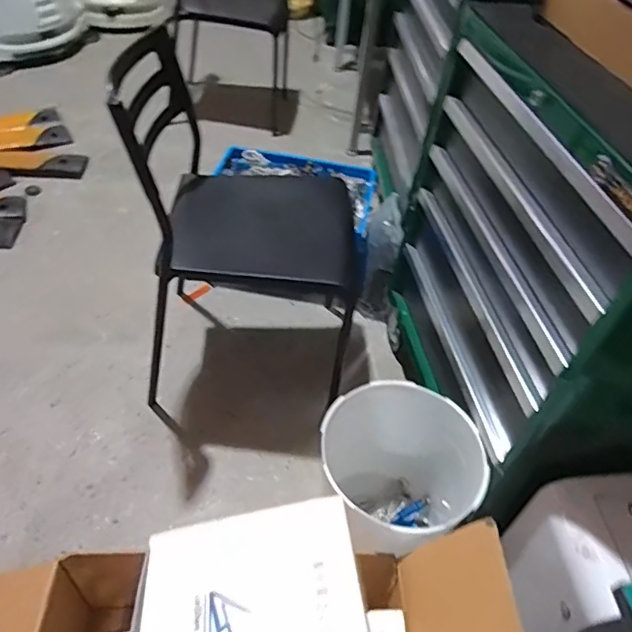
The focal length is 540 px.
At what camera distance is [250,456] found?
128.9 centimetres

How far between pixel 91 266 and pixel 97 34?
136.1 centimetres

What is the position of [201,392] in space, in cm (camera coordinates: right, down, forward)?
(-29.4, 19.7, 139.7)

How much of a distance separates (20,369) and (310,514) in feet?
3.74

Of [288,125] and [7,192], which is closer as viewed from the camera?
[7,192]

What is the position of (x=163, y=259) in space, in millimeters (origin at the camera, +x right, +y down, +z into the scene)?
(-296, -110, 1052)

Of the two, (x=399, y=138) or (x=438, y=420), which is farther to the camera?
(x=399, y=138)

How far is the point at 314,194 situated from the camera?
54.50 inches

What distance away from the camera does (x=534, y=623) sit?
888mm

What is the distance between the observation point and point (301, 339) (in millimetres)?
1499

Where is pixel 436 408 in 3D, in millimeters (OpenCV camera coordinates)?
(242, 185, 1089)

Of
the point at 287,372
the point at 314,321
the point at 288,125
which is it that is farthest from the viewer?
the point at 288,125

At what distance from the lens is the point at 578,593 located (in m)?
0.80

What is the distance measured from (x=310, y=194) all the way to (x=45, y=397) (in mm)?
842

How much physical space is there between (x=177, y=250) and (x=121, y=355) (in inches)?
14.65

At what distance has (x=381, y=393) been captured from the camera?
106.7cm

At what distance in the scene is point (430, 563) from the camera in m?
0.84

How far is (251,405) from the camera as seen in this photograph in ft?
4.51

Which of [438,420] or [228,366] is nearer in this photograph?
[438,420]

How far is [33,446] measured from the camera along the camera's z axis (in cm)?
127.5

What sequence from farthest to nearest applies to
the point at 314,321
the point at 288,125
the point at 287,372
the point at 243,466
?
the point at 288,125
the point at 314,321
the point at 287,372
the point at 243,466

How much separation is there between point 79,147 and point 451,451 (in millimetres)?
1792

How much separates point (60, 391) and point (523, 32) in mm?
1297
